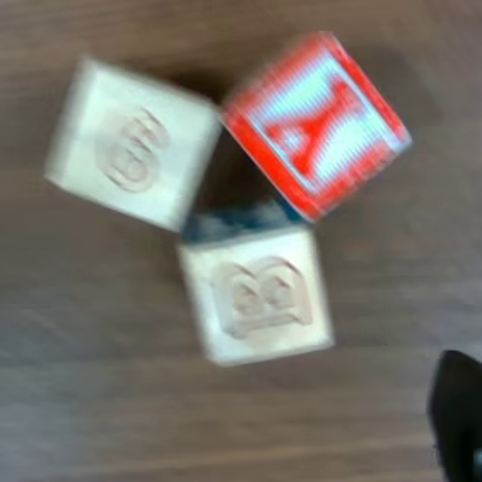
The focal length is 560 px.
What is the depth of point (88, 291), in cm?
16.2
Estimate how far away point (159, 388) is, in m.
0.167
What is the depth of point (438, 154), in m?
0.149
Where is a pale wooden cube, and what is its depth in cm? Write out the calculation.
Location: (250, 262)
Endpoints: (241, 219), (268, 357)
Apparent size = √((268 - 241)² + (357 - 219)²) = 141 px
Physical size ≈ 3.3 cm
Depth = focal length × physical size / apparent size = 560 × 3.3 / 141 = 13.1 cm
